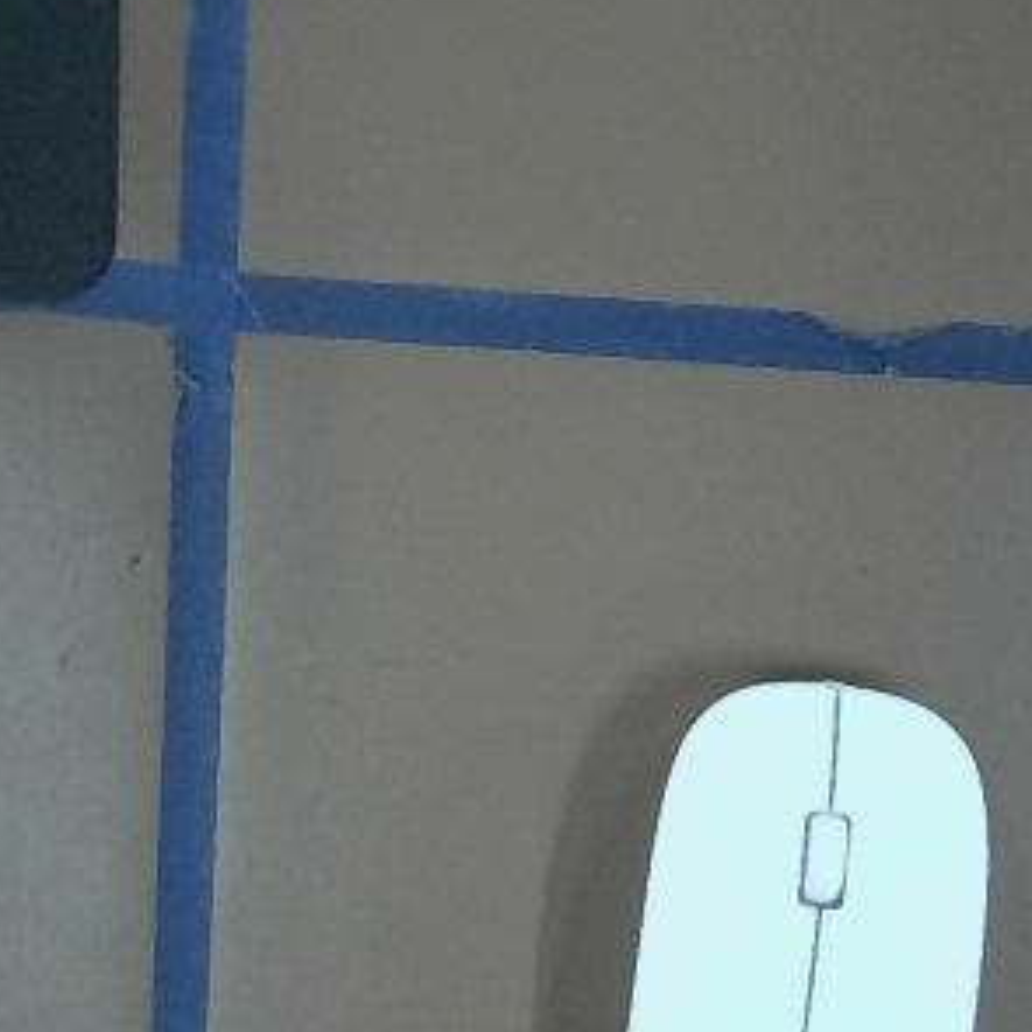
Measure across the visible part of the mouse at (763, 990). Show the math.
Actual span ≈ 5.7 cm
Edge pixels: (633, 974), (973, 1016)
Span in the image = √((973 − 633)² + (1016 − 974)²) = 343 px
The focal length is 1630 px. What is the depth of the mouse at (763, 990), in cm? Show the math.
Distance = focal length × actual span / span in the image = 1630 × 5.7 / 343 = 27.1 cm
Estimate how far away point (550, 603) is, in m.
0.27
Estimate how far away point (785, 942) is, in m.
0.27
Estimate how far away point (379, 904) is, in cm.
27.9
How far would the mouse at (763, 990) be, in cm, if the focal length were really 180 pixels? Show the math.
Distance = focal length × actual span / span in the image = 180 × 5.7 / 343 = 3.0 cm
